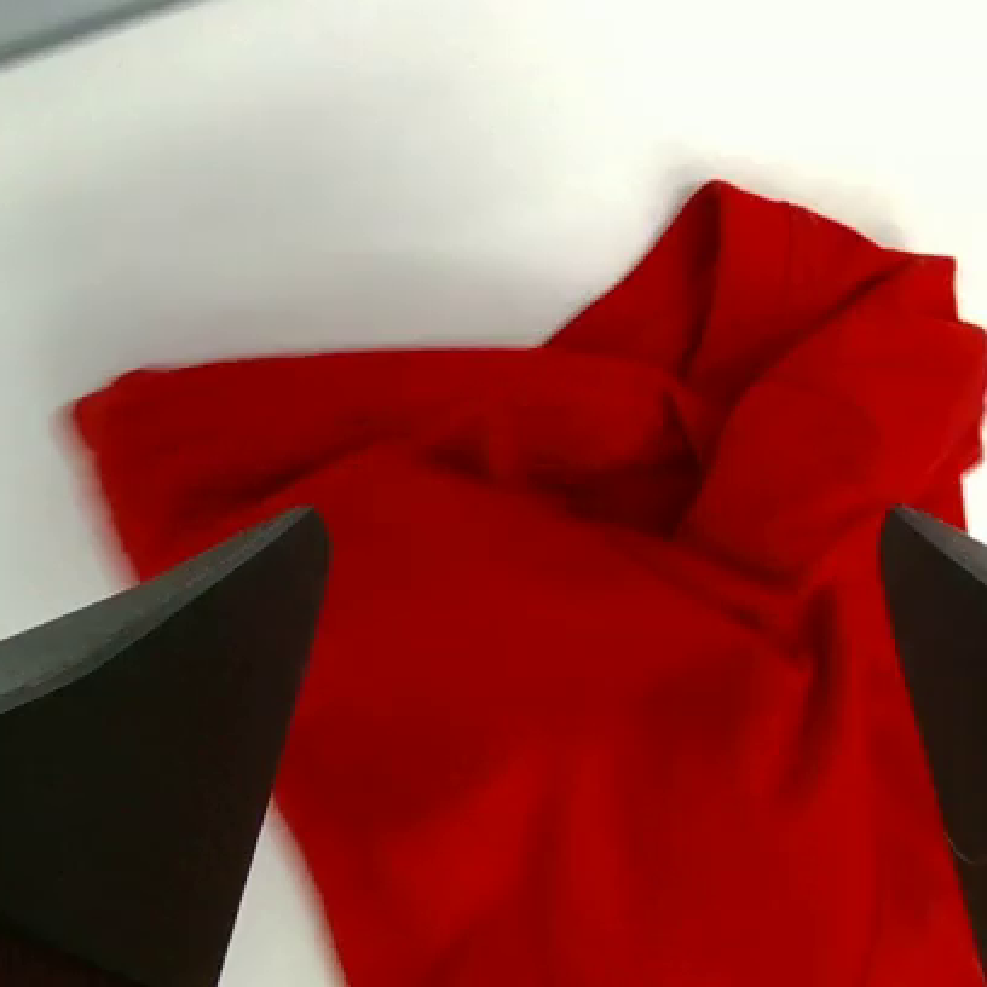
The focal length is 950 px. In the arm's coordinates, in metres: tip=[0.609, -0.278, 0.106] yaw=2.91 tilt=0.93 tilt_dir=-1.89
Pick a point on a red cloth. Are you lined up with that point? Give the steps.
Red cloth: at (608, 751)
Spot straight below the gripper: (569, 511)
Gap right in the image: about 0.009 m
Gap up in the image: about -0.052 m
Image right, in the arm's axes = (cos(yaw), sin(yaw)) = (cos(2.91), sin(2.91)) = (-0.973, 0.230)
Image up, in the arm's axes = (-sin(yaw), cos(yaw)) = (-0.230, -0.973)
Move = gap right * image right + gap up * image up = 0.009 * (-0.973, 0.230) + (-0.052) * (-0.230, -0.973) = (0.003, 0.053) m
New position = tip + move = (0.609, -0.278) + (0.003, 0.053) = (0.612, -0.225) m
Length of the move = sqrt(0.003^2 + 0.053^2) = 0.053 m
Lined up (within 0.02 m)? 0.053 >= 0.02, so no
